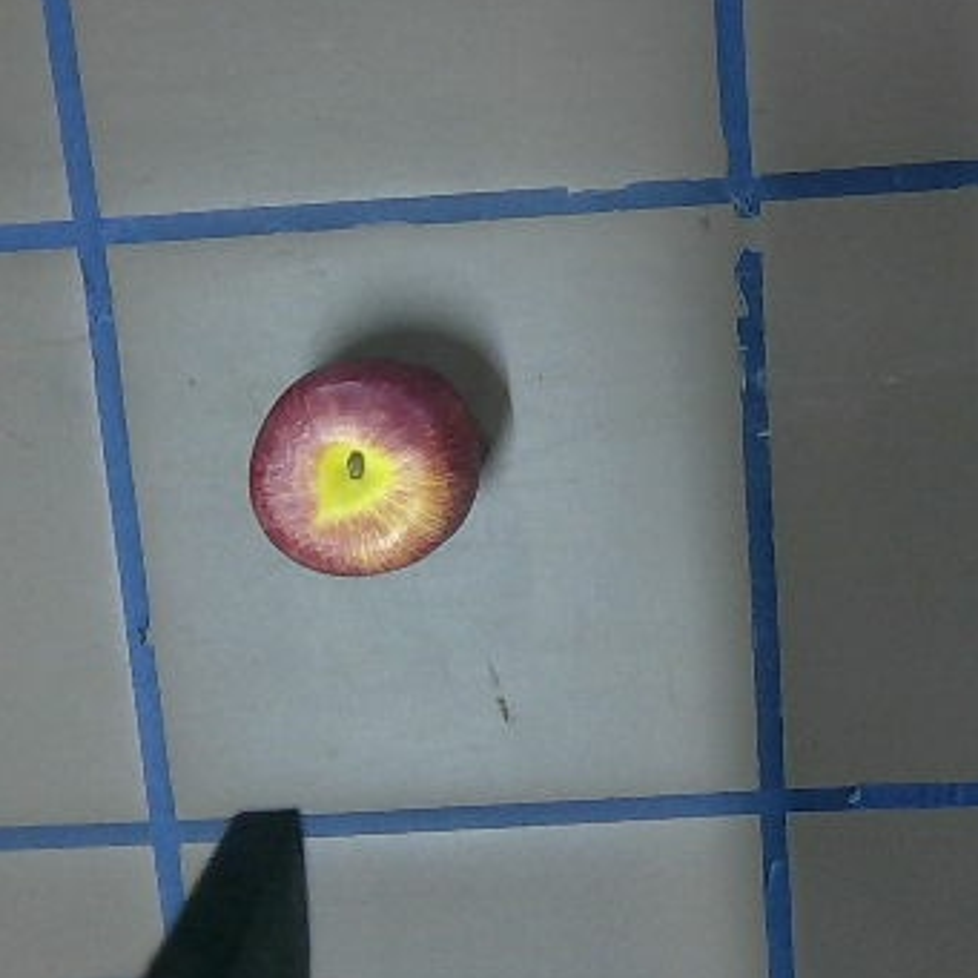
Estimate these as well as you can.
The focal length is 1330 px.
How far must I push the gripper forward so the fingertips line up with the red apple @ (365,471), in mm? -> approx. 280 mm
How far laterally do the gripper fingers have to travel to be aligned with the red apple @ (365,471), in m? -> left 0.090 m
